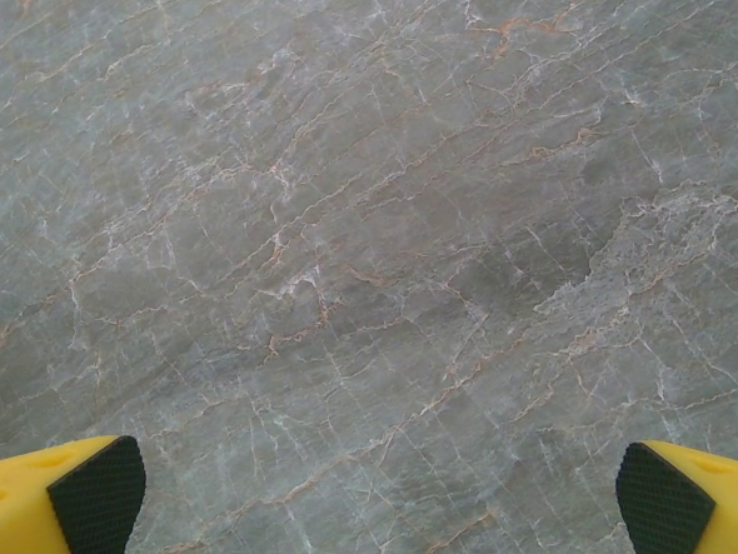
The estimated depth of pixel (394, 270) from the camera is 0.242 meters.
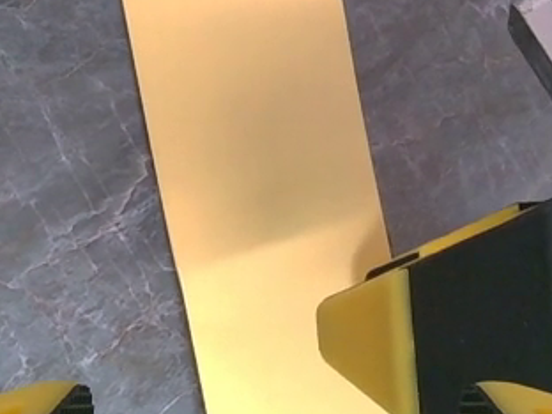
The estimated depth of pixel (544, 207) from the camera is 0.147 meters.
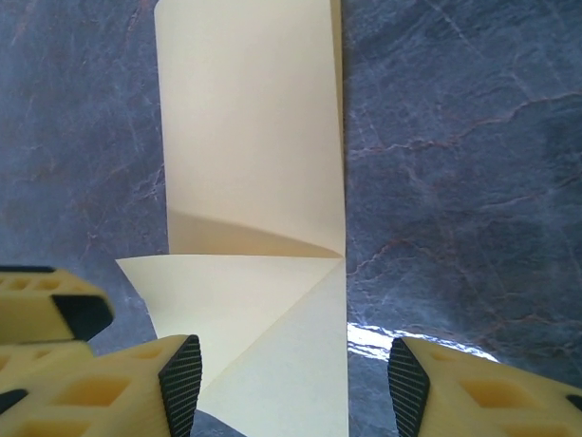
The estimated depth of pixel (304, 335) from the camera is 0.138 meters.
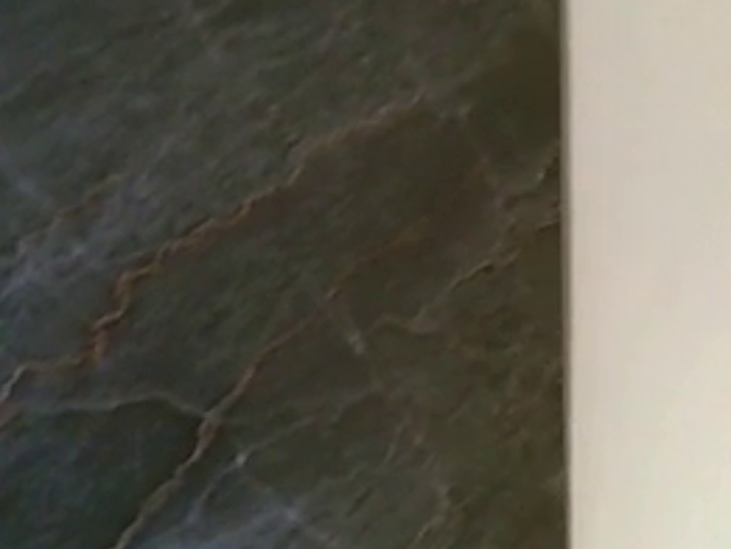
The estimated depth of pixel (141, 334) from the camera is 0.106 meters.
